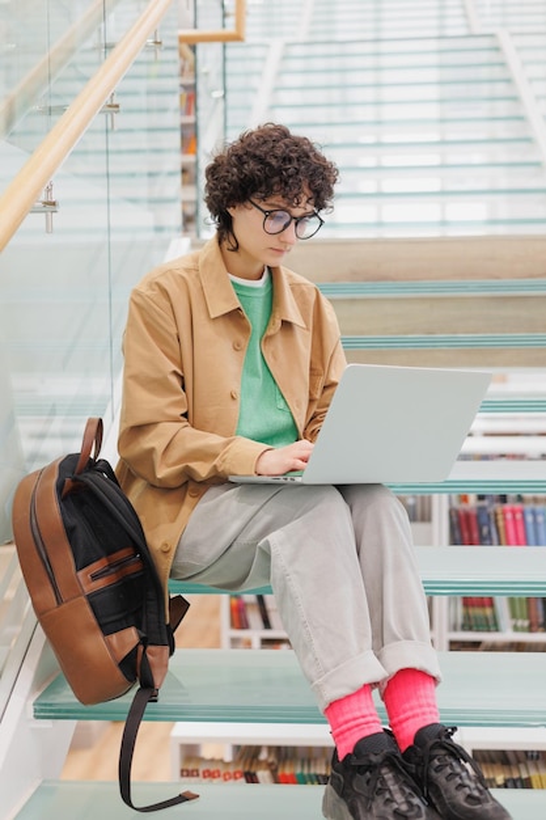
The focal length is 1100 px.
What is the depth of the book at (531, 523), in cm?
449.6
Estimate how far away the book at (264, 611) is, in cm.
475.0
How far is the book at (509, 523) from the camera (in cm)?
452.7
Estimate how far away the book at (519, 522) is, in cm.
452.0
